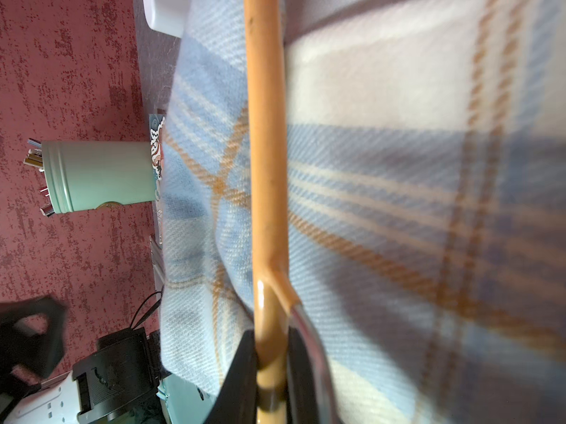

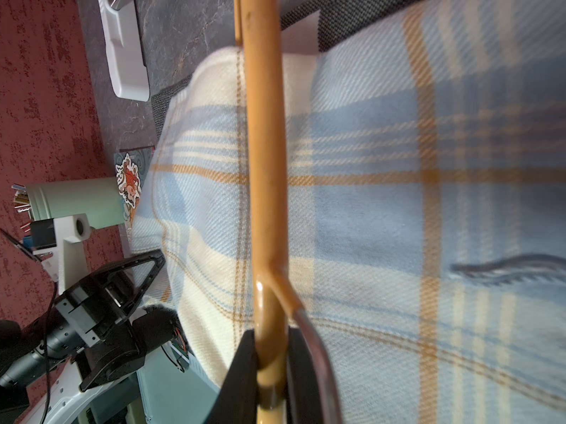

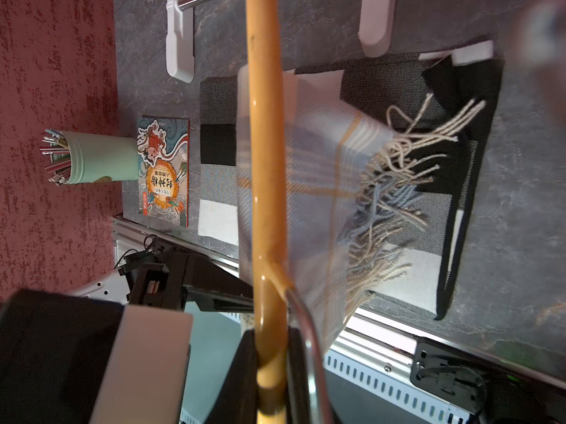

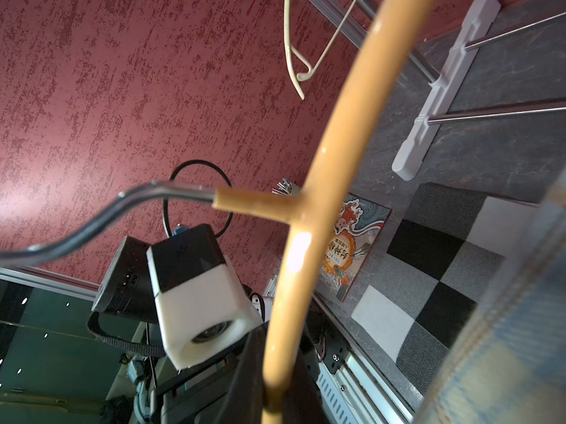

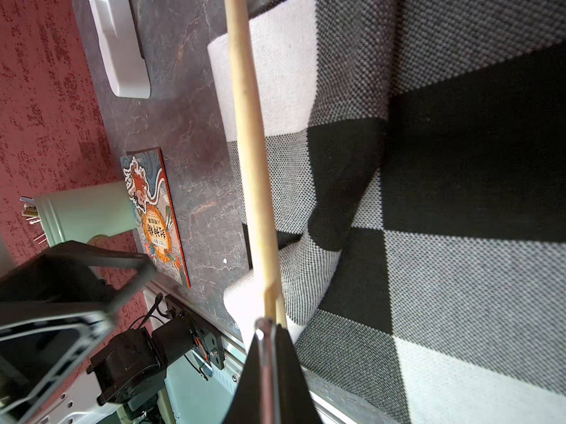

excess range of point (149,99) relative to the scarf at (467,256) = 20.8 cm.
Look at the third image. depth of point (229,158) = 46.2 cm.
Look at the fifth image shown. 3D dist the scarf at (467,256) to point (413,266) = 2.9 cm.
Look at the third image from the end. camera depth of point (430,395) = 36.4 cm.
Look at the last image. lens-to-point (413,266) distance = 15.7 cm.
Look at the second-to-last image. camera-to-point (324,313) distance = 60.4 cm.
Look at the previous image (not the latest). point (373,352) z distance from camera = 47.0 cm.
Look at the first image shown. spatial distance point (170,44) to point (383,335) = 36.6 cm.
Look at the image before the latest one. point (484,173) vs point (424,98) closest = Point (484,173).
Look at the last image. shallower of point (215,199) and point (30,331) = Point (30,331).
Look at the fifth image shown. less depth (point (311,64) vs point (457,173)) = Point (457,173).
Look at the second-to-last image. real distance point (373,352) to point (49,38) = 95.6 cm.
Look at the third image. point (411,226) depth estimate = 34.1 cm.
